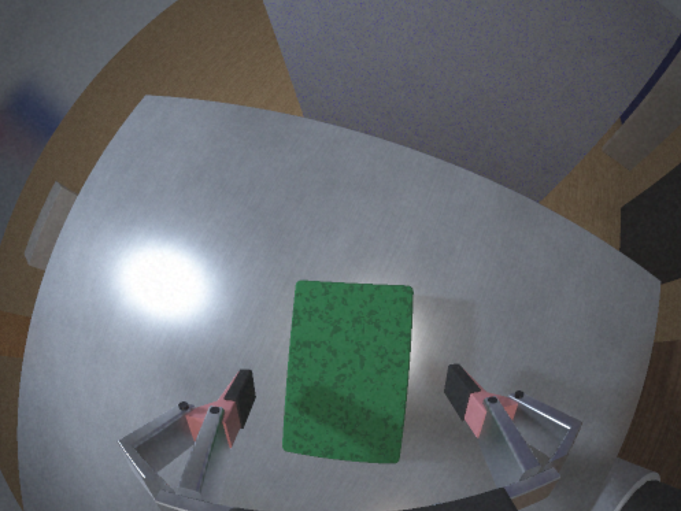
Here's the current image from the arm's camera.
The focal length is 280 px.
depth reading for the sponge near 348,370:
15 cm
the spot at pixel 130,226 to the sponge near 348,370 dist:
26 cm
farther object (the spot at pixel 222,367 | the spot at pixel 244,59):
the spot at pixel 244,59
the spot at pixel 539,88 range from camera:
36 cm
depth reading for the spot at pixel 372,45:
45 cm
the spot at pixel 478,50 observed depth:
36 cm
